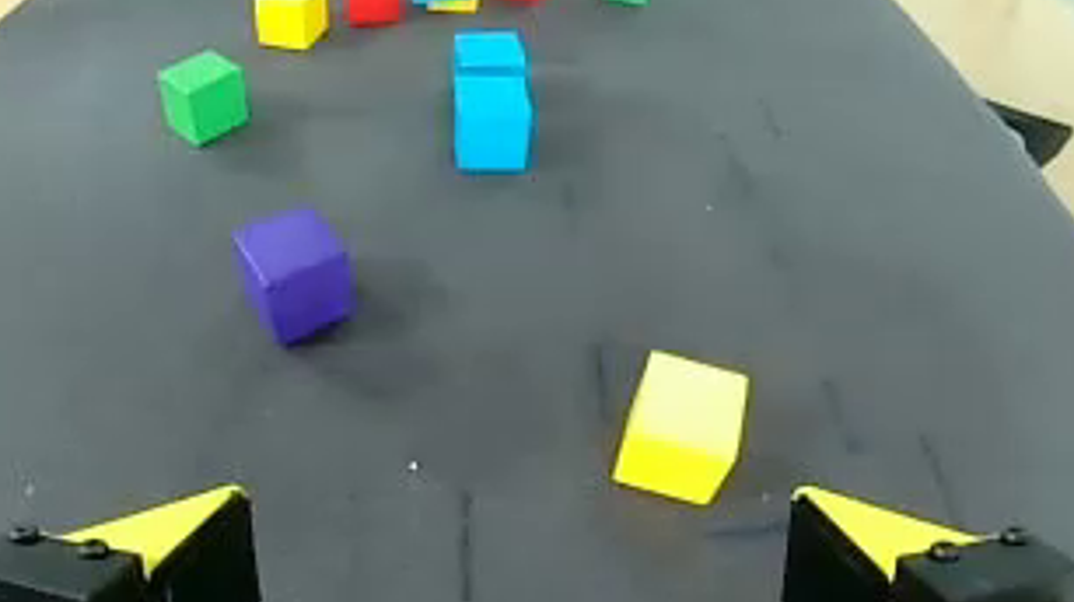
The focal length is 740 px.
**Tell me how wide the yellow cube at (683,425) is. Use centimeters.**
3.1 centimeters

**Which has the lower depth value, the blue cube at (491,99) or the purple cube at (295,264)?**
the purple cube

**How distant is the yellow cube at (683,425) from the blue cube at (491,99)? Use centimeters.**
16.8 centimeters

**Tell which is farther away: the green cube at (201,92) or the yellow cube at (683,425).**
the green cube

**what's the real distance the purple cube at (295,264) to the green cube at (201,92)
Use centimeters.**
12.8 centimeters

